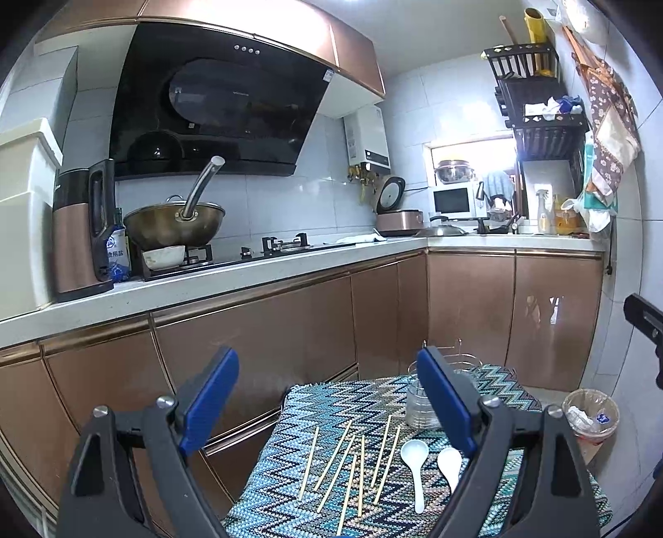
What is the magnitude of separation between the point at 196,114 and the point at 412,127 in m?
1.58

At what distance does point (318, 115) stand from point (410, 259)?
3.606 feet

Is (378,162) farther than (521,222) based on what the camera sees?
Yes

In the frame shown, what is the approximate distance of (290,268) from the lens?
60.9 cm

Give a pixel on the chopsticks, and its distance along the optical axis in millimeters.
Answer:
[353, 464], 361 millimeters

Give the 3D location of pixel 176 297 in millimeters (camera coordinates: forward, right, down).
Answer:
(418, -286, 36)

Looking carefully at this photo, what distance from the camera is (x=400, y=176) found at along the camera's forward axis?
1761 mm

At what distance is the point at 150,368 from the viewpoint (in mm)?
374

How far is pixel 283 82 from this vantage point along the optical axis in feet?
2.58

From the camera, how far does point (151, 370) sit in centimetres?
37.7

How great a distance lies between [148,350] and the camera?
0.38 metres

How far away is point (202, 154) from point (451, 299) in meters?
1.29

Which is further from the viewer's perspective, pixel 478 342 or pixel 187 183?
pixel 478 342

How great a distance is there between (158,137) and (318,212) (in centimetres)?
96.2

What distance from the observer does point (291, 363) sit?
0.63 meters

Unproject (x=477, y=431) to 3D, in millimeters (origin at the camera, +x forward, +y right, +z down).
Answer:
(65, 52, 53)

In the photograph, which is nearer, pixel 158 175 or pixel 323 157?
pixel 158 175

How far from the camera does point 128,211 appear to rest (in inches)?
28.97
